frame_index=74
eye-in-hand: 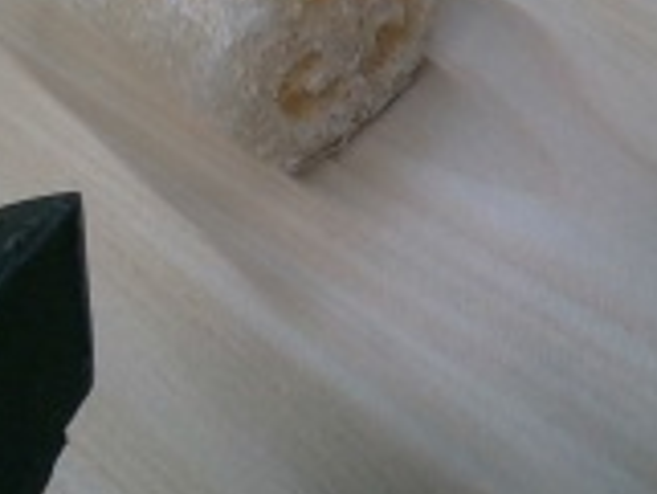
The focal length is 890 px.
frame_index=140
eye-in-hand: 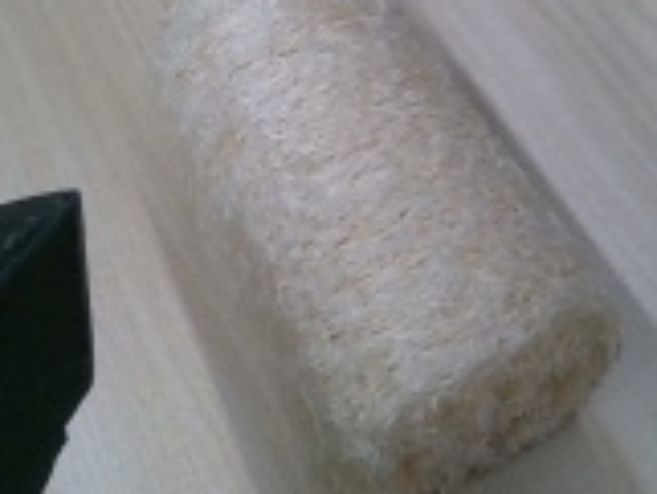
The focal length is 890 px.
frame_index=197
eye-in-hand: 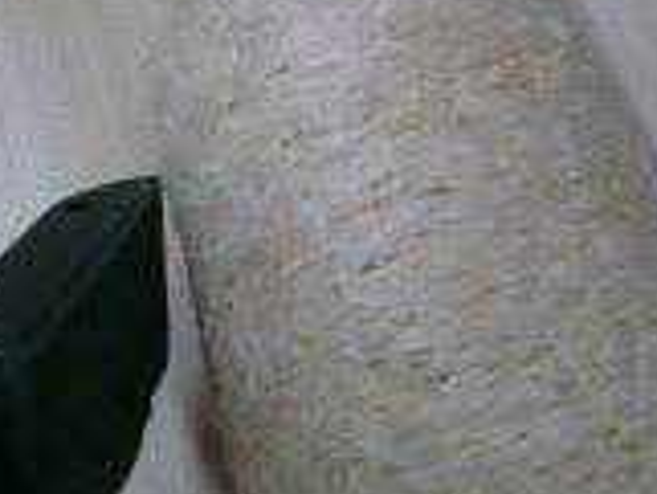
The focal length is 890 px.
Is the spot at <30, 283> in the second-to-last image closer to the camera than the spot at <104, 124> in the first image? Yes.
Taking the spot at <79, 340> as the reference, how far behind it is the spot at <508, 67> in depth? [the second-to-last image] Roughly 9.1cm.
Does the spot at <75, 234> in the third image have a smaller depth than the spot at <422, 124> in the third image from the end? Yes.
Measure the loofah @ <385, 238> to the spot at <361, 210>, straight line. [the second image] Roughly 0.6cm.
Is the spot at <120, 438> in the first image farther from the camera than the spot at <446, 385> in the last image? Yes.
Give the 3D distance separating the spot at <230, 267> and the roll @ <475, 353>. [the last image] Roughly 2.4cm.
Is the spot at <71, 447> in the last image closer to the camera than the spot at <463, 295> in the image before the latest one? Yes.
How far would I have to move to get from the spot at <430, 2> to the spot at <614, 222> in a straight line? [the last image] Roughly 2.4cm.
